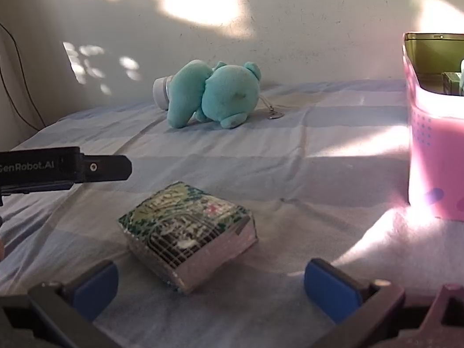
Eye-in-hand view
The distance between the lens and the box at (182,232) is 17.3 cm.
To fit around the box at (182,232), the fingers should spread 6.0 cm.
From the viewpoint of this photo, the teal plush toy is 35.2 cm away.
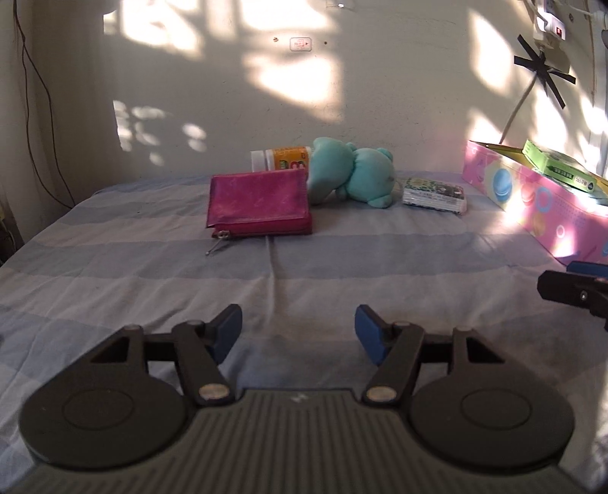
The distance between the lens and the maroon wallet is 27.3 cm.
From the viewpoint of this photo, the pink tin box is 29.9 cm away.
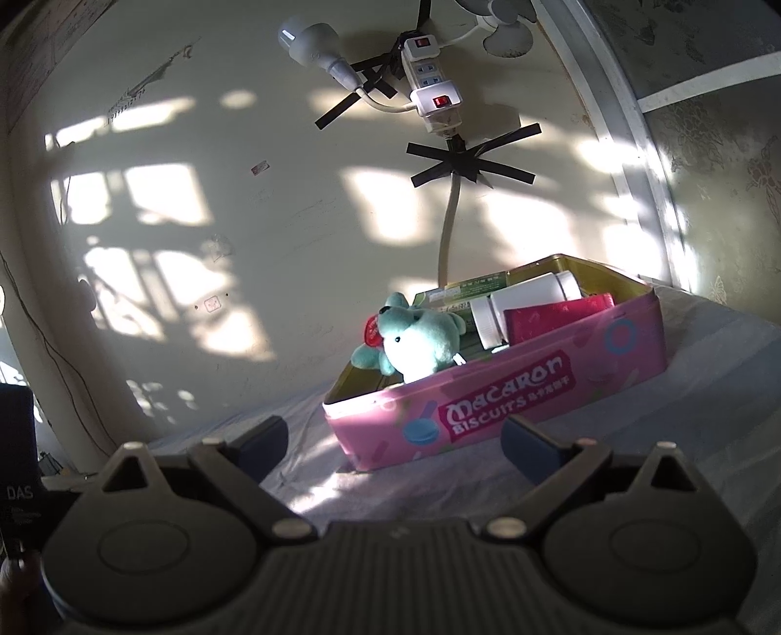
The distance between the lens and the white bottle is 31.9 cm.
From the viewpoint of this photo, the pink biscuit tin is 25.9 cm away.
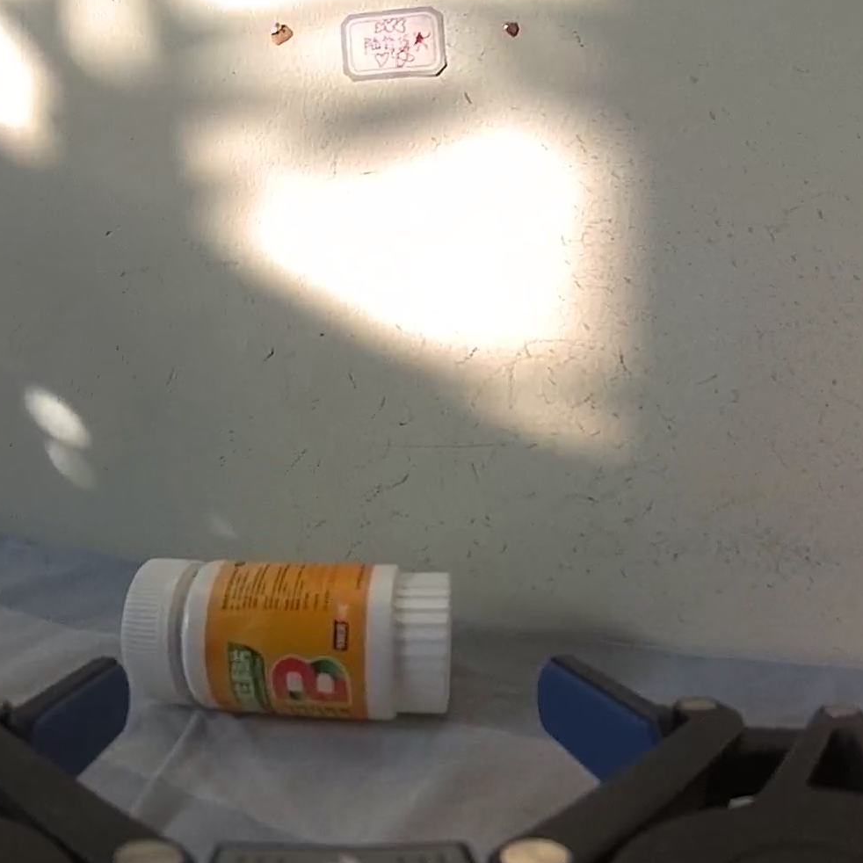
The distance between the lens and the vitamin bottle is 19.3 cm.
From the viewpoint of this photo, the small sticker at (381,44) is 17.6 cm away.
